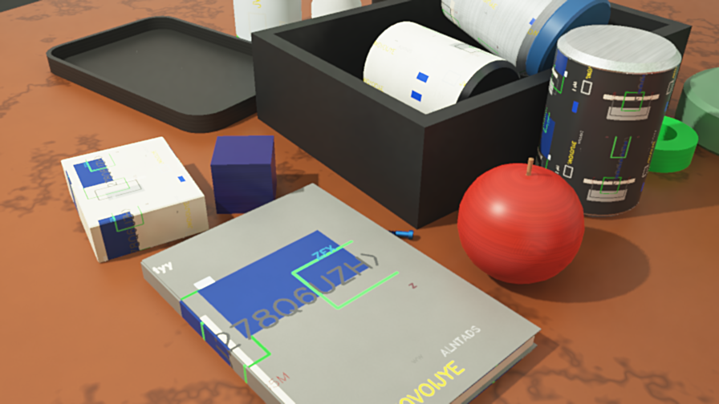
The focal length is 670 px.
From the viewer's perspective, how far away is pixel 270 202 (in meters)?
0.445

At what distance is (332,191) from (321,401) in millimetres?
196

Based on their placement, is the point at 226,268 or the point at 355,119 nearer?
the point at 226,268

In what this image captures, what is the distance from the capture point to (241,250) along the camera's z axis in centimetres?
39.5

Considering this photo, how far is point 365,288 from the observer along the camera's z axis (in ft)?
1.208

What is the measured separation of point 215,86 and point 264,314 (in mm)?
320

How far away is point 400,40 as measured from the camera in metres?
0.521

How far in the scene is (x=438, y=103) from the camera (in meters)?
0.483

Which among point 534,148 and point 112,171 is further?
point 534,148

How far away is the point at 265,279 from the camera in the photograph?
1.226 feet

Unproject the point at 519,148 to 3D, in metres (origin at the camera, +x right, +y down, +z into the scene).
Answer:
(0.112, -0.038, 0.469)

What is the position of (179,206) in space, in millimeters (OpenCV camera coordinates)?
(-111, 3, 412)

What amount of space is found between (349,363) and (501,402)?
75mm

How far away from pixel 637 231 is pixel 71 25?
0.634 m

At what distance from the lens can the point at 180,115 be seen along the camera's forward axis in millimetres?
538

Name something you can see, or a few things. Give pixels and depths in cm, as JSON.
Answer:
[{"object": "cube", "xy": [243, 173], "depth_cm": 43.1}, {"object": "jar", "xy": [525, 26], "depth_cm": 46.9}, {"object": "can", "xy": [607, 113], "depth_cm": 40.5}, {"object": "box", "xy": [134, 198], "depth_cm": 41.3}]

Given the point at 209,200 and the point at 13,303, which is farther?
the point at 209,200

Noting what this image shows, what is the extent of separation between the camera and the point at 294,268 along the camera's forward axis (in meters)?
0.382
